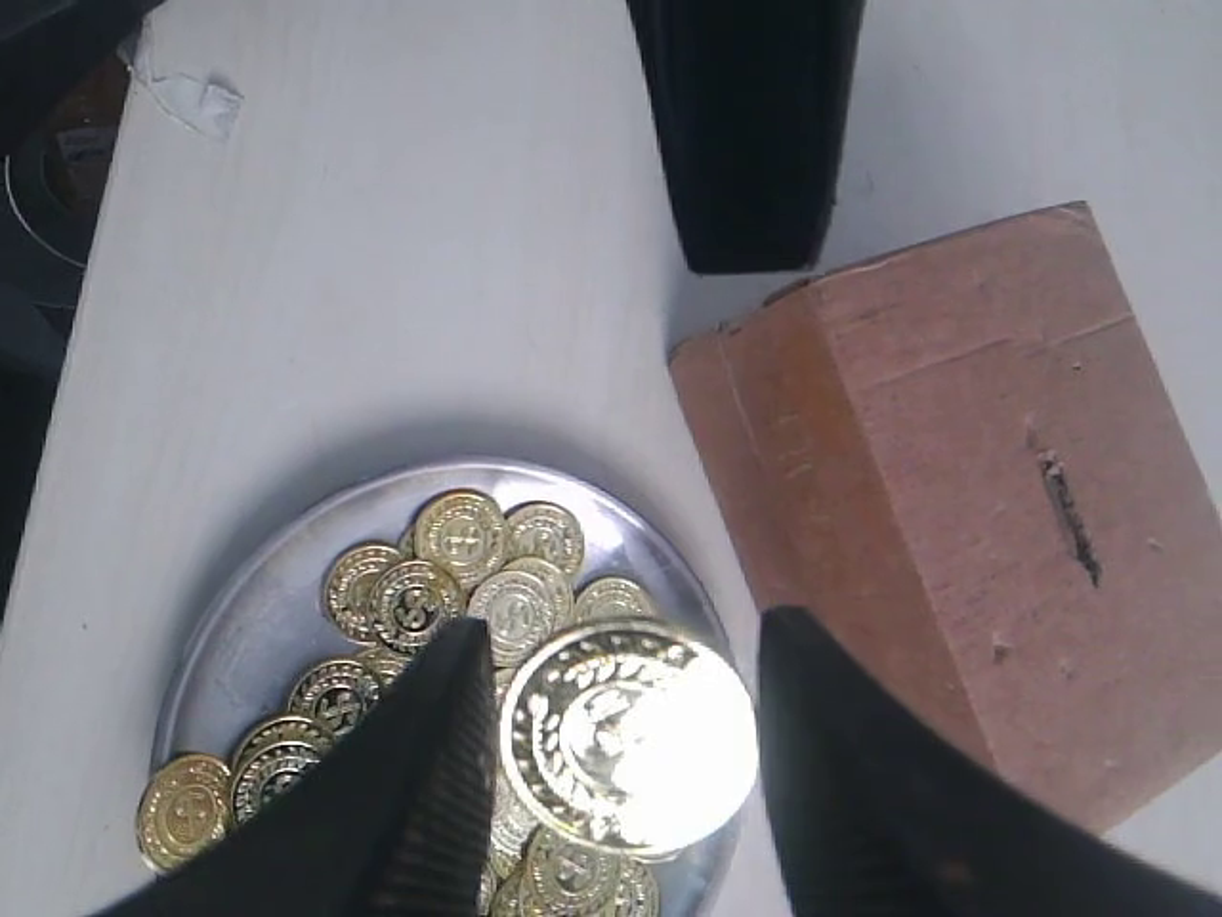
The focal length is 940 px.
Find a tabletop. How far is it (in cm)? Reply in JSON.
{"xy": [384, 251], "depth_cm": 35.8}
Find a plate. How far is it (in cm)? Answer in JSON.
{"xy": [239, 602], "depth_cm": 30.8}
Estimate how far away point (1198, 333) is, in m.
0.514
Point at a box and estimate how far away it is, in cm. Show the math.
Location: (860, 461)
Edge pixels: (863, 264), (1104, 831)
Apparent span = sqrt((1104 - 863)^2 + (831 - 264)^2) = 616 px
True span ≈ 19.1 cm
Depth = focal length * true span / apparent span = 940 * 19.1 / 616 = 29.1 cm
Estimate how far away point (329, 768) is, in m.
0.082
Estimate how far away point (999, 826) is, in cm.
7.2
